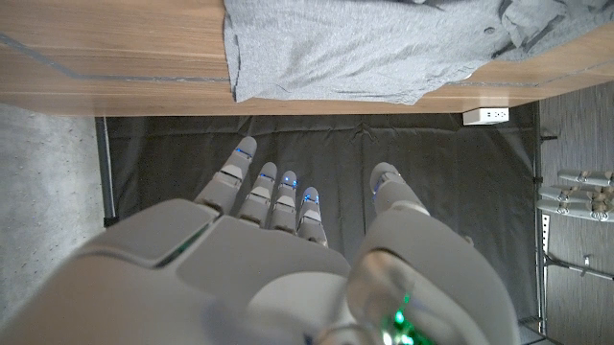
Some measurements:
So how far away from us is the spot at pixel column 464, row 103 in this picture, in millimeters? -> That's 695 mm.
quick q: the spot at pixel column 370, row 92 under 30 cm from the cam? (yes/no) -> no
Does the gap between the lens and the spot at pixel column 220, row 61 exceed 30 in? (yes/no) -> no
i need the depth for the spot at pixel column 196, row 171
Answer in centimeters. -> 63.1 cm.
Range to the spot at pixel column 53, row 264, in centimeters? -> Depth: 52.3 cm.
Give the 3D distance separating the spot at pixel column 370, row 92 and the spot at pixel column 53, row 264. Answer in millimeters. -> About 862 mm apart.
